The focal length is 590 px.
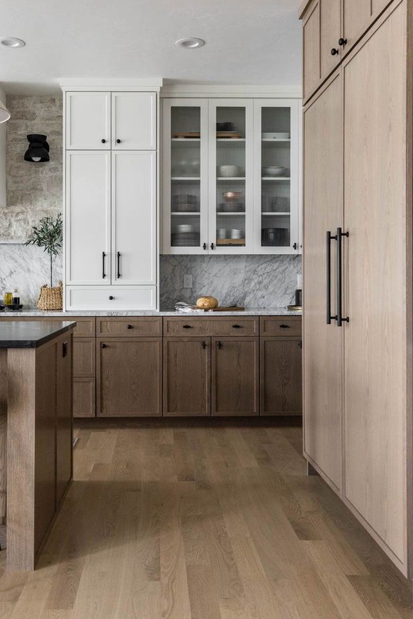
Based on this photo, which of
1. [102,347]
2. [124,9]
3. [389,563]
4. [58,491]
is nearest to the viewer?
[389,563]

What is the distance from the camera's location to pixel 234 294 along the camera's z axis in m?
5.21

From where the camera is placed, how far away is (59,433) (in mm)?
2926

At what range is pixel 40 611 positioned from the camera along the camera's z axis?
2.05 metres

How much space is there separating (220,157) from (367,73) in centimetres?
263

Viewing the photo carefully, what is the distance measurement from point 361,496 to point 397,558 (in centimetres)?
37

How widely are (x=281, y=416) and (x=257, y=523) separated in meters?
1.94

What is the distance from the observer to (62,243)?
4847 mm

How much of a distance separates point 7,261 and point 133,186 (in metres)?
1.32

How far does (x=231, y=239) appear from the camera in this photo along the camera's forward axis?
4872mm

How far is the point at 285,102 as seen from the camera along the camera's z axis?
15.8 ft

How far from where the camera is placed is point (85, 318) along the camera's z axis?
451cm

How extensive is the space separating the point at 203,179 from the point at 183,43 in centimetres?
116

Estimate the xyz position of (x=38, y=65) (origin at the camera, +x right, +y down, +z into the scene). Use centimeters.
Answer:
(-125, -181, 431)

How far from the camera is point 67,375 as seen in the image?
311 centimetres

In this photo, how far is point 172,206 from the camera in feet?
15.9

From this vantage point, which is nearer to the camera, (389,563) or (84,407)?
(389,563)

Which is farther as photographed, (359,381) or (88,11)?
(88,11)

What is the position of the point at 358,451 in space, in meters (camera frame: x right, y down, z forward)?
(0.63, 0.58, 2.46)

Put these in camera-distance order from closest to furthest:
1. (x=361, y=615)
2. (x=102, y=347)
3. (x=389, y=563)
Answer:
(x=361, y=615) → (x=389, y=563) → (x=102, y=347)

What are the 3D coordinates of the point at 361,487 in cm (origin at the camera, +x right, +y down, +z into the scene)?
(63, 72, 242)

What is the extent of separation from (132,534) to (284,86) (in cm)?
367

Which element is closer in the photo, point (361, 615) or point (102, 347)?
point (361, 615)
